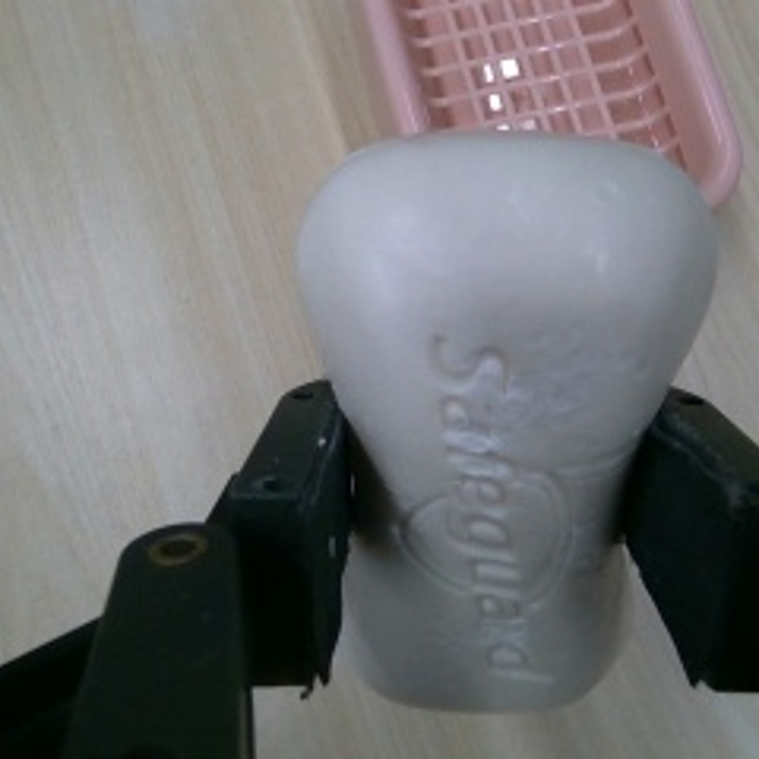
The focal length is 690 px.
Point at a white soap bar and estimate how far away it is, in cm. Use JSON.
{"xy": [510, 251], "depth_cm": 7.4}
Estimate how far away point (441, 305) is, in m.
0.075
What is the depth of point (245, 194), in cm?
20.3
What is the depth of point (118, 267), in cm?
19.8
